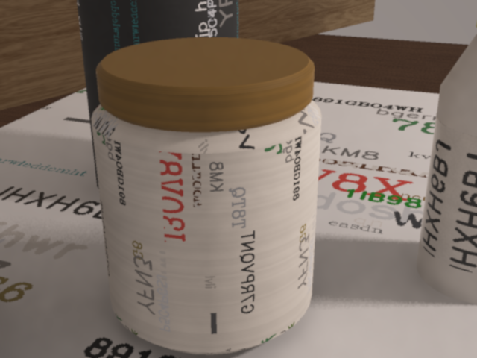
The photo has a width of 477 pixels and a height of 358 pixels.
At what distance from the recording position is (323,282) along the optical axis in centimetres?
28.1

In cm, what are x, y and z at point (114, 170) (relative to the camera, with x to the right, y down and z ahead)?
(-4.2, -0.3, 21.2)

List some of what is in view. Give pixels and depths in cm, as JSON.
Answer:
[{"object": "jar", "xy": [208, 189], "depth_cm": 20.1}]

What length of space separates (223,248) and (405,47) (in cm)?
427.3

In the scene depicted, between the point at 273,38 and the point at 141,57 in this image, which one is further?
the point at 273,38

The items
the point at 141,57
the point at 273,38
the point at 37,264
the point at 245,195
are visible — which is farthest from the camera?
the point at 273,38

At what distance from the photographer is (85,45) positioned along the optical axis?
33.0 cm

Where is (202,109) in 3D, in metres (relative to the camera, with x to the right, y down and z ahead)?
(-0.011, -0.022, 0.193)

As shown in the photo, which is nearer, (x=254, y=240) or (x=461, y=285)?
(x=254, y=240)

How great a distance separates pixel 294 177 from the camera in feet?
0.702

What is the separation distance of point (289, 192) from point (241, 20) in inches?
155.60

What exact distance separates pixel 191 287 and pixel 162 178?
42mm

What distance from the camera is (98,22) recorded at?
314mm

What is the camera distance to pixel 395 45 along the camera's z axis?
428.9cm

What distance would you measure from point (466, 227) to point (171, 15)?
168 mm

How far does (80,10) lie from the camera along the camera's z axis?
0.324 metres

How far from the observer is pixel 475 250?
0.256 meters

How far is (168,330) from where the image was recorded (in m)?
0.227
